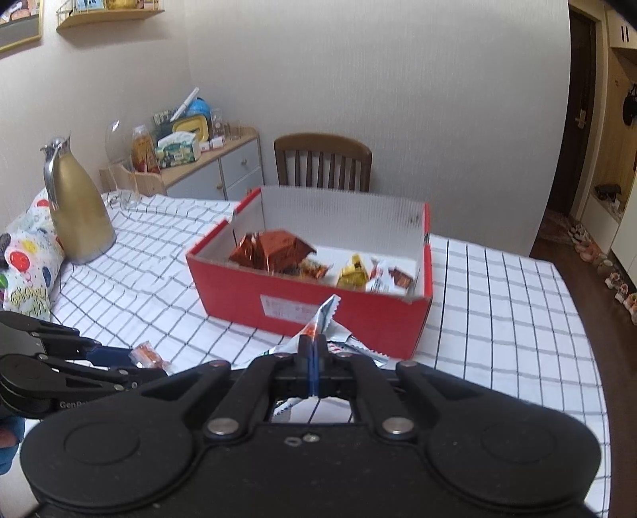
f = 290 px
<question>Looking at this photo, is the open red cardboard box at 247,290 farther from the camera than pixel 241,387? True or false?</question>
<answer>True</answer>
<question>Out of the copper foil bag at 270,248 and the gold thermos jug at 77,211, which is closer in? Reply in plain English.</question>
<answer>Out of the copper foil bag at 270,248 and the gold thermos jug at 77,211, closest to the camera is the copper foil bag.</answer>
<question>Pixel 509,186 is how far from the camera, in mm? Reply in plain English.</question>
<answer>The range from the camera to pixel 509,186 is 966 millimetres.</answer>
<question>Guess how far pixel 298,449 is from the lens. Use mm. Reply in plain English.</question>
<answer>In this image, the depth of pixel 298,449 is roughly 51 millimetres.</answer>
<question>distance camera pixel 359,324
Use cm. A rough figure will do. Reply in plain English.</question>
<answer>The z-distance from the camera to pixel 359,324 is 31 centimetres.</answer>
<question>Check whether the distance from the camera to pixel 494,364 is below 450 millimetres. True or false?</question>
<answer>True</answer>
